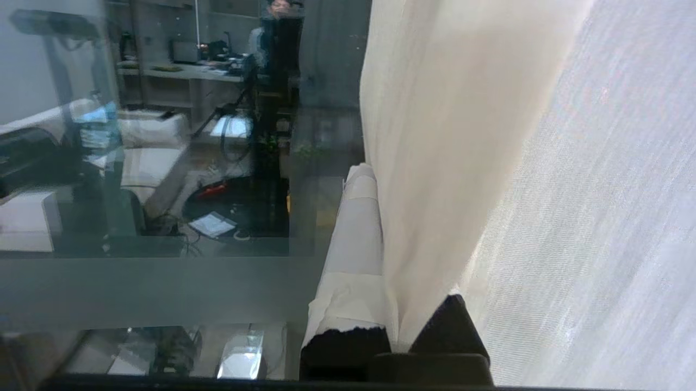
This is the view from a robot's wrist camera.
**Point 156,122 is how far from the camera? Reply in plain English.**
I'd estimate 855 mm.

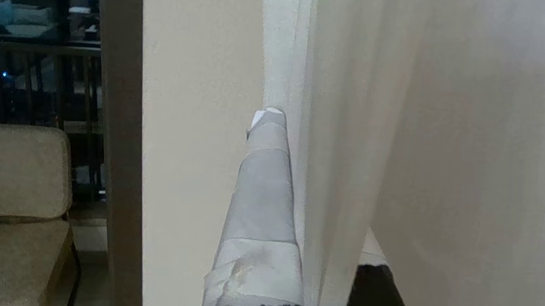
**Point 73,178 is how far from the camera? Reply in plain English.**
I'd estimate 1914 mm.

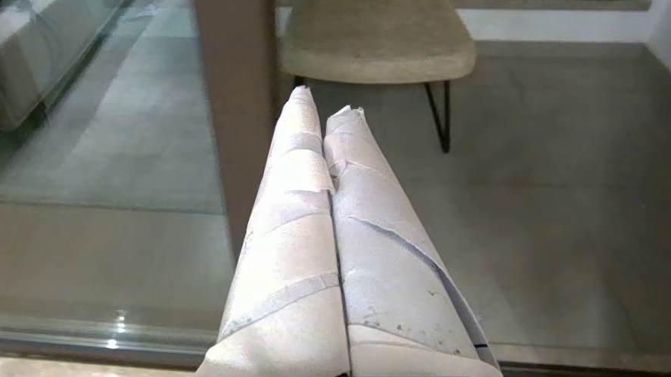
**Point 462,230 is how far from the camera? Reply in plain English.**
I'd estimate 1528 mm.

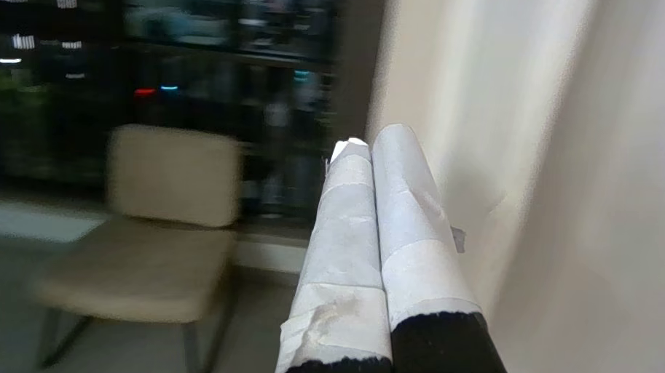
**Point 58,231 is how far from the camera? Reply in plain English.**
I'd estimate 2226 mm.

